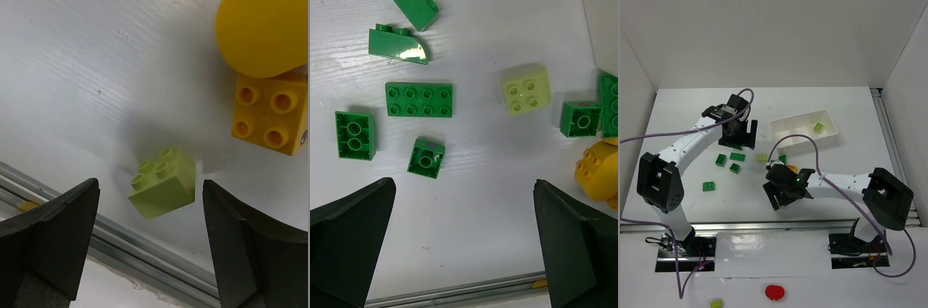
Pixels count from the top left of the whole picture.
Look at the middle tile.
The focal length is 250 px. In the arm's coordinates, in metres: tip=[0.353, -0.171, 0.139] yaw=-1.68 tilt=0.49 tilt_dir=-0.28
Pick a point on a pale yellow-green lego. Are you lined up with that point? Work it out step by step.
Pale yellow-green lego: at (526, 88)
Spot straight below the gripper: (454, 125)
Gap right in the image ~ 0.066 m
Gap up in the image ~ 0.041 m
Image right, in the arm's axes = (cos(yaw), sin(yaw)) = (cos(-1.68), sin(-1.68)) = (-0.109, -0.994)
Image up, in the arm's axes = (-sin(yaw), cos(yaw)) = (0.994, -0.109)
Move = gap right * image right + gap up * image up = 0.066 * (-0.109, -0.994) + 0.041 * (0.994, -0.109) = (0.034, -0.070) m
New position = tip + move = (0.353, -0.171) + (0.034, -0.070) = (0.387, -0.241) m
Length of the move = sqrt(0.034**2 + (-0.070)**2) = 0.078 m
Lined up (within 0.02 m)? 0.078 >= 0.02, so no
